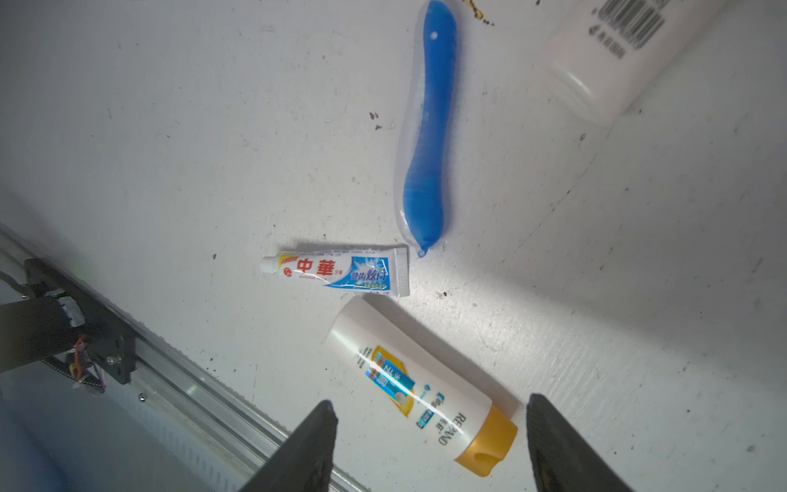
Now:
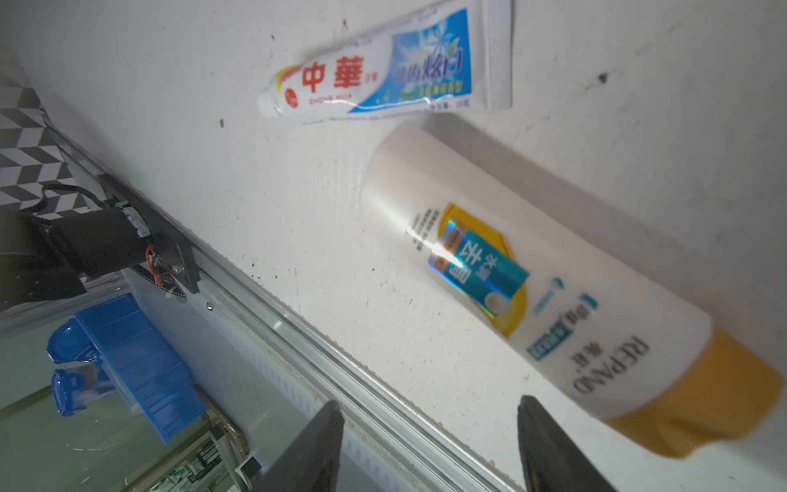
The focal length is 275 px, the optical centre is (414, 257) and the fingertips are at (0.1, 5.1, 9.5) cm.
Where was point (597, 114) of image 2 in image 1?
[445, 306]
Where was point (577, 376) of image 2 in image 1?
[439, 436]
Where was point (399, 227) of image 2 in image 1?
[351, 350]
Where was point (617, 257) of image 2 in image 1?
[458, 371]
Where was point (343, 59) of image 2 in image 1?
[323, 260]
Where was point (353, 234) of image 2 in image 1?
[314, 344]
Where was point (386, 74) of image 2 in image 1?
[347, 273]
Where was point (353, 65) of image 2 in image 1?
[329, 264]
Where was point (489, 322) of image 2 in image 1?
[397, 407]
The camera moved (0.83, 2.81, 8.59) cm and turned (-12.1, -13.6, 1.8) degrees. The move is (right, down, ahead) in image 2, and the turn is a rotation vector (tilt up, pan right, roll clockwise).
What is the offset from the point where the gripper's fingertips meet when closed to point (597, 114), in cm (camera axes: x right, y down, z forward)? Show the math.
Match in image 1: (445, 306)
Lens distortion: small, but non-square pixels can throw off triangulation
Depth by eye ~ 7.2 cm
Right of the camera ~ 4.7 cm
Down from the camera ~ -3.5 cm
Offset = (right, down, depth) - fingertips = (4.7, -3.5, 7.2) - (0.1, 5.1, 9.5) = (4.6, -8.6, -2.3) cm
Between the fingers? no
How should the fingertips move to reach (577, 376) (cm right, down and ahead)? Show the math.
Match in image 1: (439, 436)
Lens distortion: small
Corrected for the turn = (439, 436) rotated by (12.1, 13.6, -1.8) degrees = (506, 367)
Disparity in x = 506 - 577 = -71 px
Pixels from centre = 506 - 414 = 92 px
Depth = (focal length * move right - pixels from centre * move ahead) / disparity = (275 * 0.83 - 92 * 8.59) / (-71) = (228.25 - 790.28) / (-71) = -562.03 / (-71) = 7.9 cm
Right of the camera ~ 4.6 cm
Down from the camera ~ 3.2 cm
Offset = (right, down, depth) - fingertips = (4.6, 3.2, 7.9) - (0.1, 5.1, 9.5) = (4.5, -1.9, -1.6) cm
Between the fingers? no
